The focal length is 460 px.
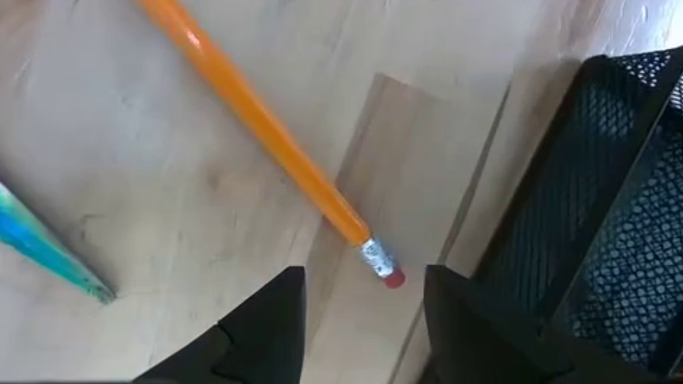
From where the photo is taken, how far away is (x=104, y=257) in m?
0.128

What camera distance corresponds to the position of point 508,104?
0.506 feet

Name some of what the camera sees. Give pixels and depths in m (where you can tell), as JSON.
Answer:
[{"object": "orange pencil", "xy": [236, 103], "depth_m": 0.129}, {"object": "black mesh organizer", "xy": [641, 216]}]

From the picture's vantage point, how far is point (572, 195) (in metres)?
0.139

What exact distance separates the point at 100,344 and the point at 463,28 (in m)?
0.146

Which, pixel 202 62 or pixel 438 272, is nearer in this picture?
pixel 438 272

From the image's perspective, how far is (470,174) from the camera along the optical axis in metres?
0.155

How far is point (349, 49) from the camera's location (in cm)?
13.7

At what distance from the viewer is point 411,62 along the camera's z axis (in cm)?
14.3

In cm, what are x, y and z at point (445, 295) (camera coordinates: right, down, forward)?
(2.1, 2.1, 9.4)

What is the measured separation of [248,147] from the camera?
134 mm

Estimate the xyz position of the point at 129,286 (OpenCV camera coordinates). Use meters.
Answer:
(-0.062, 0.028, 0.131)

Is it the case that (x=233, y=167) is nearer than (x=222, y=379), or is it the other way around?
(x=222, y=379)

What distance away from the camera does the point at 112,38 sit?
120mm

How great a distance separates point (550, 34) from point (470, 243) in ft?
0.242

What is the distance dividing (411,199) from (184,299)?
0.078 meters

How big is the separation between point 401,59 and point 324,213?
0.052m
